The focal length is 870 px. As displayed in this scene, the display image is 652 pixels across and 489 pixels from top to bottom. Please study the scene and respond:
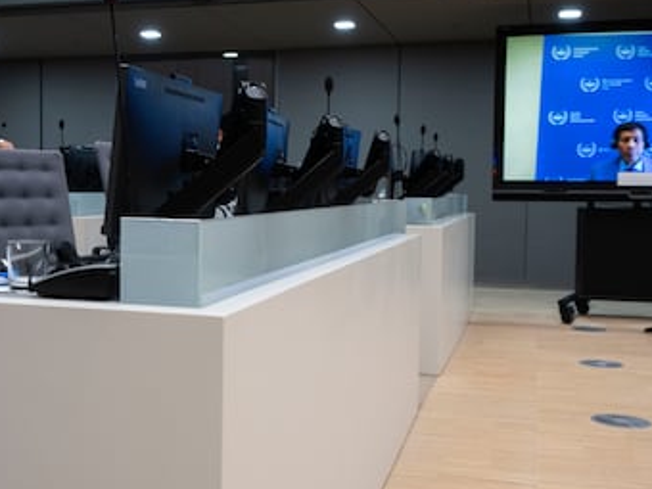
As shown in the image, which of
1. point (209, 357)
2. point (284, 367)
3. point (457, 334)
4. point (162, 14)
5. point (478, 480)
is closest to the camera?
point (209, 357)

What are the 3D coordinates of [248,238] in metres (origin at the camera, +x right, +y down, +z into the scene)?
(-0.15, -0.01, 1.64)

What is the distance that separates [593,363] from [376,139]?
184 cm

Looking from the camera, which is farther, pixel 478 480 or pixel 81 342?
pixel 478 480

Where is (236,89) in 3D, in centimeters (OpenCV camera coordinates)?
(-18, -31, 174)

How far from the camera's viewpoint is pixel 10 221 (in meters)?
2.99

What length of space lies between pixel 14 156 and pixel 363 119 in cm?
563

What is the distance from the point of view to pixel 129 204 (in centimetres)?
154

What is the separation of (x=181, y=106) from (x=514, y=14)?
575 cm

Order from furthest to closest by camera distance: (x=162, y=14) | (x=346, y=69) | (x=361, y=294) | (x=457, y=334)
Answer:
(x=346, y=69) > (x=162, y=14) > (x=457, y=334) > (x=361, y=294)

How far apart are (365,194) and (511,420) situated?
3.45 ft

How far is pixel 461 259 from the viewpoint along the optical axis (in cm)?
538

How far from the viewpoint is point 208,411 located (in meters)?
1.24

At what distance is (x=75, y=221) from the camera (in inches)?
173

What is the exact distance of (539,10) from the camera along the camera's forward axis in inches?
271

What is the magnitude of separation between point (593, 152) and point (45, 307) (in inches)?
198

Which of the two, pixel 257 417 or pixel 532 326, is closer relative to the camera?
pixel 257 417

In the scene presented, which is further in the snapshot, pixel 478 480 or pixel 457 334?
pixel 457 334

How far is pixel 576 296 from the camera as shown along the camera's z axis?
619 centimetres

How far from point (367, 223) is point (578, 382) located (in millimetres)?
1723

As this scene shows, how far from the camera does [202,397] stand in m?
1.24

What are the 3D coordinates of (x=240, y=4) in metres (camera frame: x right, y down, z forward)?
(-0.61, -1.72, 6.21)

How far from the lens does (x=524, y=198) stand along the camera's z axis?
5893mm
